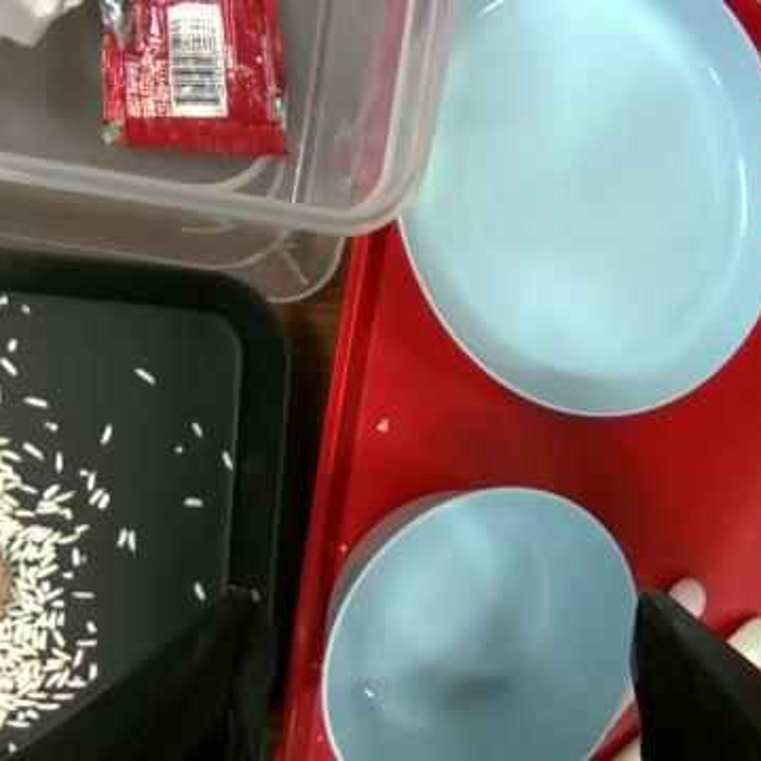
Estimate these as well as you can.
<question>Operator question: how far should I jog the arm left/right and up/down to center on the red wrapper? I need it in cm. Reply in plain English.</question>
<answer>Jog 8 centimetres left and 7 centimetres up.</answer>
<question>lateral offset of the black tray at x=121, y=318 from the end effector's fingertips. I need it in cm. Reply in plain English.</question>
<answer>Around 11 centimetres left.</answer>
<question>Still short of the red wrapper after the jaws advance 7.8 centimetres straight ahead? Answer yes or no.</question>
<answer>yes</answer>
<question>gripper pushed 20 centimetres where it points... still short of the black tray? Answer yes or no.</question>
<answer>no</answer>
